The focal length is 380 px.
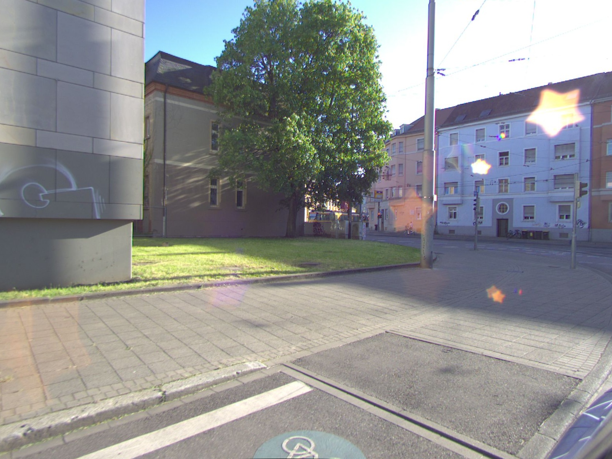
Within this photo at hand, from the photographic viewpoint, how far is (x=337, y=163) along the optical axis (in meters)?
26.9

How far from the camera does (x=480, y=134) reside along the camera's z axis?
5188 centimetres

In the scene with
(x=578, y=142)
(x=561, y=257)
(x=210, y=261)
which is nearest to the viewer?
(x=210, y=261)

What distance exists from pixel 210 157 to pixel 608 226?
42285 millimetres

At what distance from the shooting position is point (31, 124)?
689 centimetres

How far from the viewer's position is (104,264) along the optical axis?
7.98 m

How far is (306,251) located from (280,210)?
16.2 m

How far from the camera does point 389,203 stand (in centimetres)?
6504

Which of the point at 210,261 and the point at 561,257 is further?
the point at 561,257

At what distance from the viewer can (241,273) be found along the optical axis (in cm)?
944

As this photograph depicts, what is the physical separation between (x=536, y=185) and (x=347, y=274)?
46150mm

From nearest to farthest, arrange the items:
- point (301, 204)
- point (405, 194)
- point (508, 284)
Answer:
point (508, 284) < point (301, 204) < point (405, 194)

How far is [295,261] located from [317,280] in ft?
10.2

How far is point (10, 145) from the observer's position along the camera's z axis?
6.70 meters

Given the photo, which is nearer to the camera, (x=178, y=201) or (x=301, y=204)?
(x=178, y=201)

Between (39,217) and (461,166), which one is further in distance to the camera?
(461,166)

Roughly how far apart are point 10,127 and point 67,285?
3041 millimetres

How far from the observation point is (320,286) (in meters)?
8.75

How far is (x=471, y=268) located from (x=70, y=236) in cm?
1189

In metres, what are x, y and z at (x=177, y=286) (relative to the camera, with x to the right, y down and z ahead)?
(-2.59, 1.11, 7.55)

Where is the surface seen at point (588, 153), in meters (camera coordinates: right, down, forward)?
(31.17, -8.02, 43.23)

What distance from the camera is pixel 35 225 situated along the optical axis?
281 inches

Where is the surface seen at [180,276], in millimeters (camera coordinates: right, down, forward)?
(-2916, 1049, 8691)
